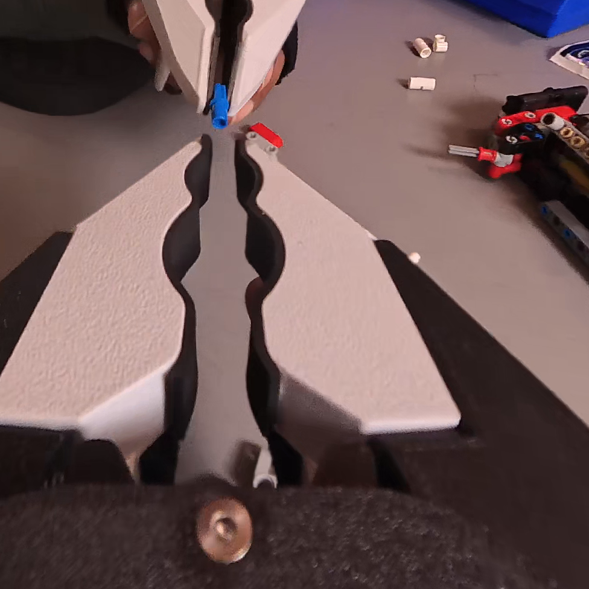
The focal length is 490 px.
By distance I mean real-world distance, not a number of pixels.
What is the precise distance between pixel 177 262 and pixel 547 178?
0.748 ft

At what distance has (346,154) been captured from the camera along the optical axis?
10.96 inches

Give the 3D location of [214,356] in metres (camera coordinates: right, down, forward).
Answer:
(-0.033, 0.023, 0.201)

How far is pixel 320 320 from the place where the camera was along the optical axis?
0.082m

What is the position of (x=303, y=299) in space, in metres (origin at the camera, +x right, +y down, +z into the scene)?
(0.001, 0.000, 0.085)

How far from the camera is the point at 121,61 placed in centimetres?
28.6

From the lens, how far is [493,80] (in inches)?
13.27

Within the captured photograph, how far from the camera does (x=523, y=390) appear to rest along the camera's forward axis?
77 millimetres

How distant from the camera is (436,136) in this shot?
296 mm

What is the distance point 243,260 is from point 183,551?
0.181 metres

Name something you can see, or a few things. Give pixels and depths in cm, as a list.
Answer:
- blue pin (218, 105): 13.6 cm

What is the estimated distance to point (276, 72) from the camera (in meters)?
0.231

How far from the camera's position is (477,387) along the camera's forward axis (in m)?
0.076
